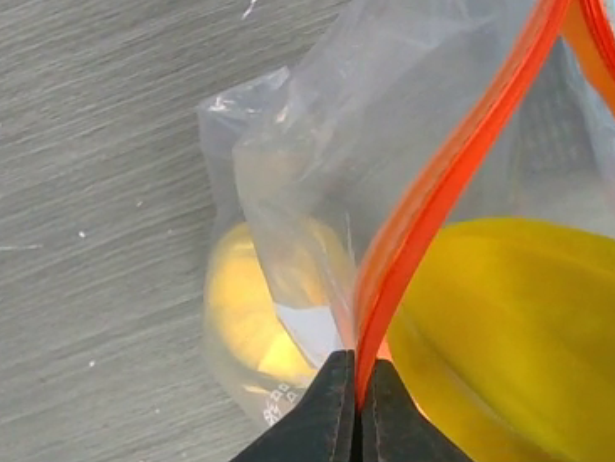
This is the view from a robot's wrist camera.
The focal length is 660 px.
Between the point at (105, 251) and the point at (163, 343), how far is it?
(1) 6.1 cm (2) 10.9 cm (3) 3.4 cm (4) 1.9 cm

(1)

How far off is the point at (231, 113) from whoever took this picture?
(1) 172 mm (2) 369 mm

(2)

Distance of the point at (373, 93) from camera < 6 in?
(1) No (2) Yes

(1)

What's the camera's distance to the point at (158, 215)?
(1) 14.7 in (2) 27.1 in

(1)

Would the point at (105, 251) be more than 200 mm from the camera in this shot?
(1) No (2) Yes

(2)

